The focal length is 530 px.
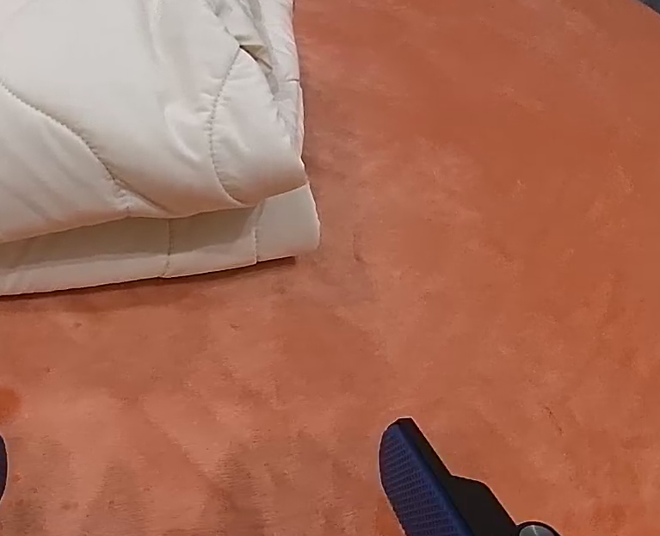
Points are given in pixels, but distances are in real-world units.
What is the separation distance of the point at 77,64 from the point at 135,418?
0.425ft

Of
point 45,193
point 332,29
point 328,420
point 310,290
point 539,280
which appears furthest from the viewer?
point 332,29

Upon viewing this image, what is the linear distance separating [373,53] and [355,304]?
0.919 feet

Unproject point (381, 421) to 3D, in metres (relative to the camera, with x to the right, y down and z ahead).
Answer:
(0.021, 0.057, 0.198)

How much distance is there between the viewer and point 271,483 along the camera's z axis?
17.3cm

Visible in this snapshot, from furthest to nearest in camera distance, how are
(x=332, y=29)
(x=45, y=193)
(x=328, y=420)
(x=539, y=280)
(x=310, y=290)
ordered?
(x=332, y=29), (x=539, y=280), (x=310, y=290), (x=328, y=420), (x=45, y=193)

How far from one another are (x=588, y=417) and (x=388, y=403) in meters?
0.099

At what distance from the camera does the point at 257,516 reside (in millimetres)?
163

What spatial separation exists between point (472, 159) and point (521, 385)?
166 mm

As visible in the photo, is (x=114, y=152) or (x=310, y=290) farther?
(x=310, y=290)

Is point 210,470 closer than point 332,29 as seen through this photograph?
Yes

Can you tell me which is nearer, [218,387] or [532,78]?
[218,387]

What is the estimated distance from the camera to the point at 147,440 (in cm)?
17.3

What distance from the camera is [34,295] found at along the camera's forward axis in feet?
0.668

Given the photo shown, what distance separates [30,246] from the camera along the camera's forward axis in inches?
7.29

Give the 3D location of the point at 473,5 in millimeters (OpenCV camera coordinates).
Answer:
(200, -327, 607)

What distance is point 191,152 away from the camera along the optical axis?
165 mm

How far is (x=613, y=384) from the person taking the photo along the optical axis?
232 millimetres

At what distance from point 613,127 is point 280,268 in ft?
1.232

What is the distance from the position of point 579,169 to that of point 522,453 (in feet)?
0.797

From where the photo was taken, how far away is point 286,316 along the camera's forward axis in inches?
8.79

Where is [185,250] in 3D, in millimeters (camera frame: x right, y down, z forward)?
(-58, -7, 211)

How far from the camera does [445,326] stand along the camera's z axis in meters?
0.236
